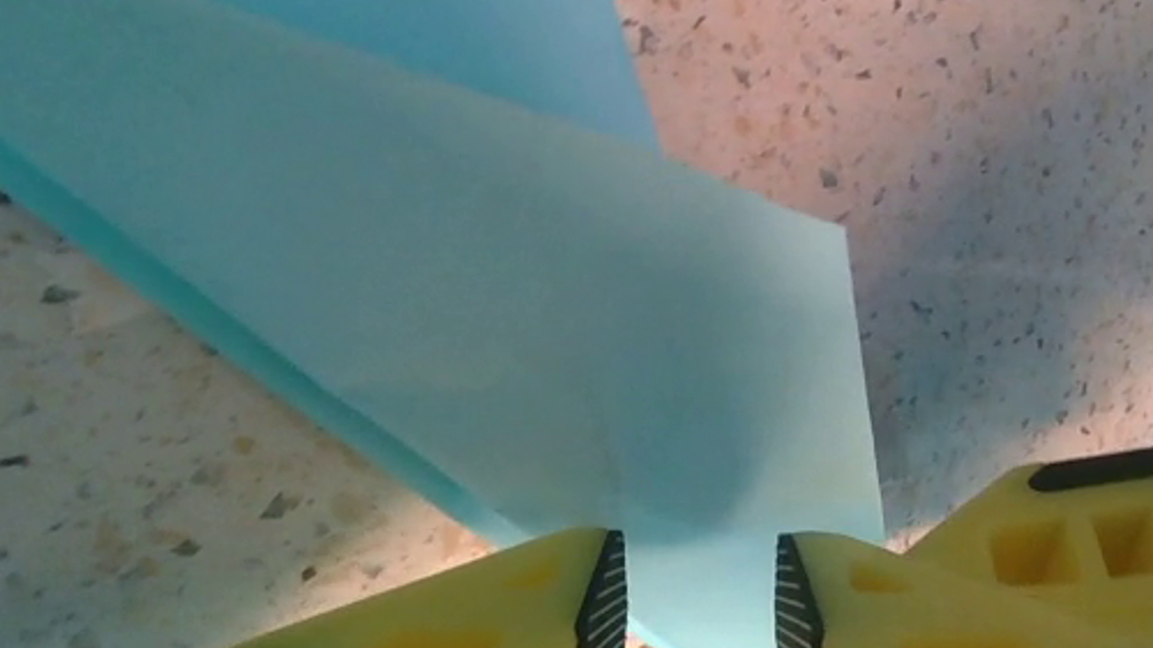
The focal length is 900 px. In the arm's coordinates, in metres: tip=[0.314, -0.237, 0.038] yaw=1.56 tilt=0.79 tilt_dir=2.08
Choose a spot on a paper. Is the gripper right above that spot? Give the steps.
Paper: at (559, 326)
Going straight down, the gripper lands at: (563, 495)
Gap right in the picture ≈ 0.000 m
Gap up in the picture ≈ 0.022 m
Picture right, in the arm's axes = (cos(yaw), sin(yaw)) = (cos(1.56), sin(1.56)) = (0.011, 1.000)
Picture up, in the arm's axes = (-sin(yaw), cos(yaw)) = (-1.000, 0.011)
Move = gap right · picture right + gap up · picture up = 0.000 · (0.011, 1.000) + 0.022 · (-1.000, 0.011) = (-0.022, 0.000) m
Target = tip + move = (0.314, -0.237) + (-0.022, 0.000) = (0.292, -0.237) m
Length of the move = √((-0.022)² + 0.000²) = 0.022 m
Lined up (within 0.02 m)? 0.022 ≥ 0.02, so no
